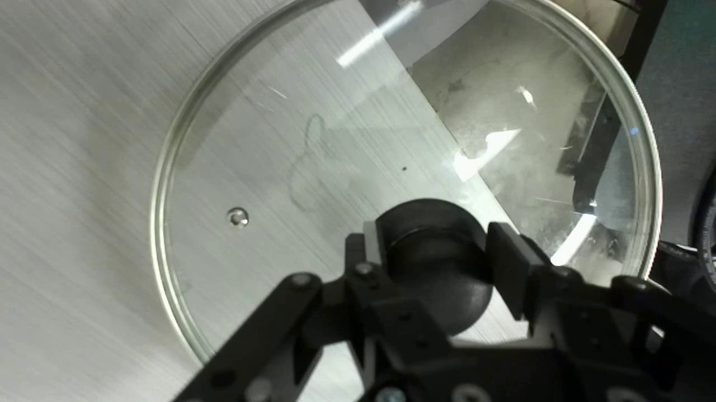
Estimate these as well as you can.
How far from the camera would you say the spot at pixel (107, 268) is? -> 230 mm.
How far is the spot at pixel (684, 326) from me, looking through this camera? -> 101 mm.
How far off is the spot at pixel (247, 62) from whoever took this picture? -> 217 mm.
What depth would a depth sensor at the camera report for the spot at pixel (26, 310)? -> 227 mm.
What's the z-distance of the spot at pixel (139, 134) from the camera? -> 215 mm.
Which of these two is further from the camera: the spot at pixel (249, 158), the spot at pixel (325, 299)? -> The spot at pixel (249, 158).
